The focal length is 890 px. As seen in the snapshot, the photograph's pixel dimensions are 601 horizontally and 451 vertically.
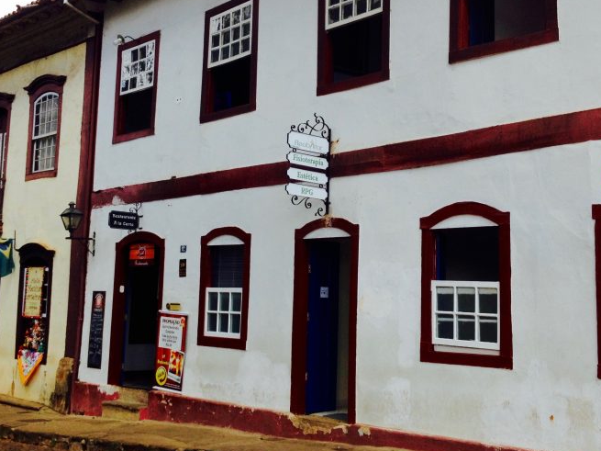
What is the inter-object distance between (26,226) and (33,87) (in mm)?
2538

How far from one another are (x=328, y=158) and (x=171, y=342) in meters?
3.85

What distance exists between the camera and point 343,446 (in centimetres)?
963

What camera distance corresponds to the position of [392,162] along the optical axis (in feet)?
31.8

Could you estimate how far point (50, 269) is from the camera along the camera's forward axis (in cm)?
1527

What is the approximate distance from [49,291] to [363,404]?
7460 millimetres

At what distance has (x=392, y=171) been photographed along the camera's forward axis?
9691 millimetres

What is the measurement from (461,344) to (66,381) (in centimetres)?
778

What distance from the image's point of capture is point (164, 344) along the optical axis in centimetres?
1260

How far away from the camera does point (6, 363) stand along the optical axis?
16046mm

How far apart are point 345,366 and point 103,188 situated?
17.7 ft

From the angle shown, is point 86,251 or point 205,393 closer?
point 205,393

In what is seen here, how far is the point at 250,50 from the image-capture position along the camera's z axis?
1180cm

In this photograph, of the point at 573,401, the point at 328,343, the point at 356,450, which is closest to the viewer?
the point at 573,401

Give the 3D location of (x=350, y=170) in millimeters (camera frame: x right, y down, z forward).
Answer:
(567, -632, 10169)

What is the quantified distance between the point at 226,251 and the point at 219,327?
1.02m

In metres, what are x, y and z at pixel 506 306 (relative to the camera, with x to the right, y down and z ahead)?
(1.95, 0.76, 8.45)

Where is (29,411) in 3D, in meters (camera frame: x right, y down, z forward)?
(-4.37, 3.00, 14.43)

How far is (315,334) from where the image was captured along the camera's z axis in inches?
427

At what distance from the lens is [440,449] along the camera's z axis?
8.89 metres

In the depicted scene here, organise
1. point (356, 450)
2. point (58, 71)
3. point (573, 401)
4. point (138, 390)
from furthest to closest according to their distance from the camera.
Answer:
point (58, 71)
point (138, 390)
point (356, 450)
point (573, 401)

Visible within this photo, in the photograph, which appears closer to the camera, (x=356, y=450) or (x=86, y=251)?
(x=356, y=450)

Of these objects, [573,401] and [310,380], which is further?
[310,380]
